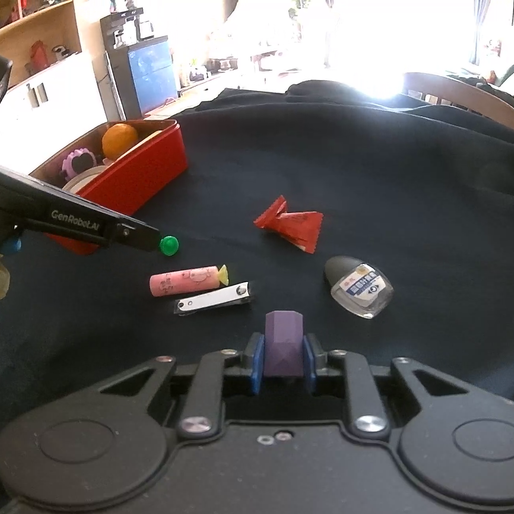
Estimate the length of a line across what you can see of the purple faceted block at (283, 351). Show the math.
Physical size ≈ 3.2 cm
Edge pixels: (283, 376), (284, 310)
Size in pixels = √((284 − 283)² + (376 − 310)²) = 66 px
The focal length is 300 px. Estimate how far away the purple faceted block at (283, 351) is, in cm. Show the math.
Distance from the camera = focal length × physical size / size in pixels = 300 × 3.2 / 66 = 14.5 cm
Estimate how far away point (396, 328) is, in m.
0.187
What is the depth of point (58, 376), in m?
0.168
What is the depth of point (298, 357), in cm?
13.4
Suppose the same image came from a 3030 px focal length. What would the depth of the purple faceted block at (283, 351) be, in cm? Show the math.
Distance from the camera = focal length × physical size / size in pixels = 3030 × 3.2 / 66 = 146.9 cm
